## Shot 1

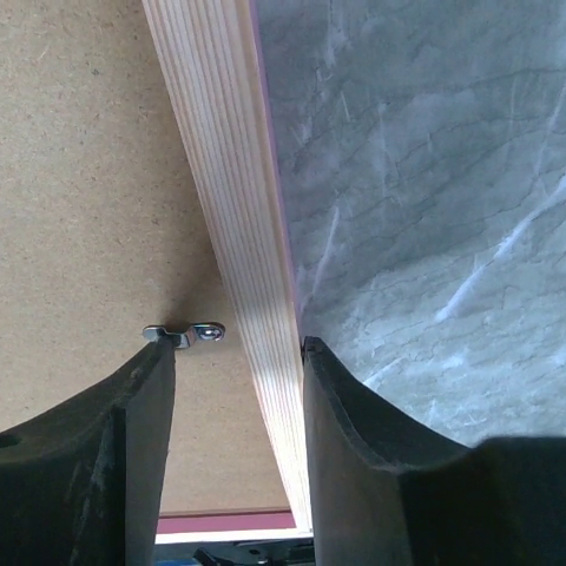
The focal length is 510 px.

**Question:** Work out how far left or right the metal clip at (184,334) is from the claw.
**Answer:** 1.6cm to the left

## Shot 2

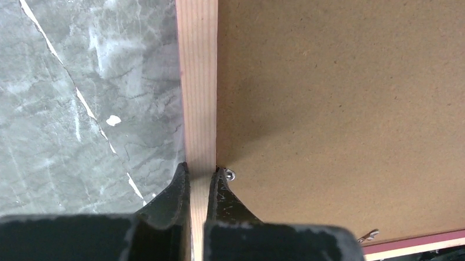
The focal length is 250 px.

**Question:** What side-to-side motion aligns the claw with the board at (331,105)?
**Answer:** 7.0cm to the right

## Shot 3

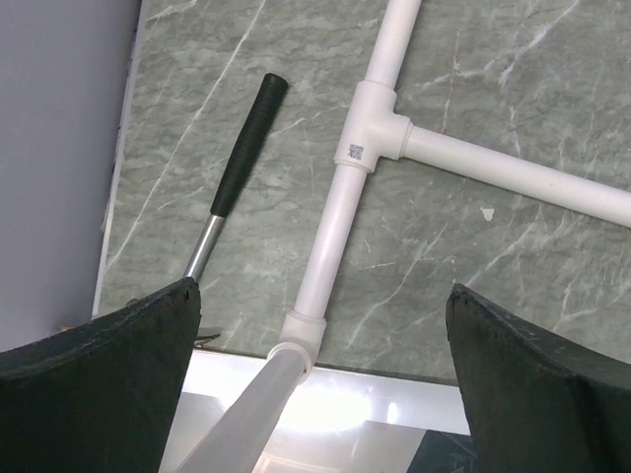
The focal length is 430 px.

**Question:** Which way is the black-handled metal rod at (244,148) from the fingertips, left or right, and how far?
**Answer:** 7.6cm to the left

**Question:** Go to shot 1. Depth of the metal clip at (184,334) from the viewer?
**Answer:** ~15.1cm

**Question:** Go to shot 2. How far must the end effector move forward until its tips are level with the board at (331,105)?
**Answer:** ~2.3cm

